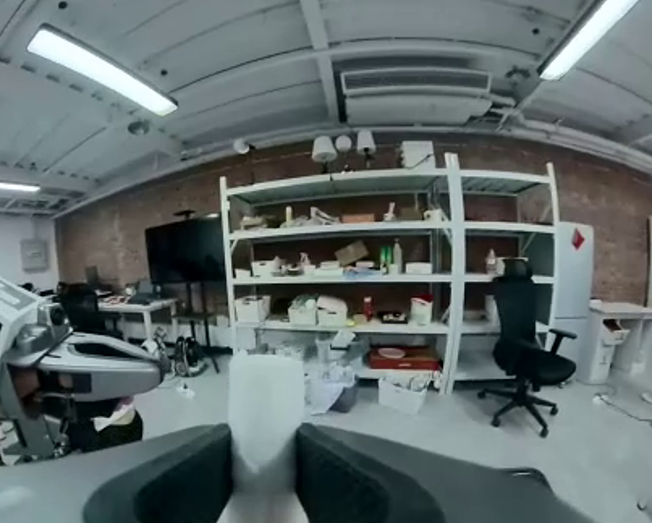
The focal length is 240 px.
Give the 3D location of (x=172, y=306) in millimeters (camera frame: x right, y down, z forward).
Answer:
(-1937, 536, 2647)

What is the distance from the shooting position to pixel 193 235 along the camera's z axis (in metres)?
2.315

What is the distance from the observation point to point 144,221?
9.332 ft

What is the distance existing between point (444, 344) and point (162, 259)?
3.201 metres

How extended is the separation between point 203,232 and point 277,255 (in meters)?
0.831

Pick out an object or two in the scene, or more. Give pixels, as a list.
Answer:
- office chair (521, 335)
- bare brick wall (605, 214)

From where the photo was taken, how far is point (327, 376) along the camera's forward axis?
5.828 feet

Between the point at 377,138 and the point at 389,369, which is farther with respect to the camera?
the point at 377,138

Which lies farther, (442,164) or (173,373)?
(442,164)

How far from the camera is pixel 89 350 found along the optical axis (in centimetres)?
15.3

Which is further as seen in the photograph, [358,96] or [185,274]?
[185,274]

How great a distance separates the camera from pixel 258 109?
241.7 cm

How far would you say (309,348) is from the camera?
248.8 cm

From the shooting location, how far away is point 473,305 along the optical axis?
241.6cm

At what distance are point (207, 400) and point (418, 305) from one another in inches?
78.35

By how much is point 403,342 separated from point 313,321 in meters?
1.099

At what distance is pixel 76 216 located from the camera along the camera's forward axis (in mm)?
3019

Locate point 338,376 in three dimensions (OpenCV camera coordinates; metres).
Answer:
(0.124, 0.856, 1.730)
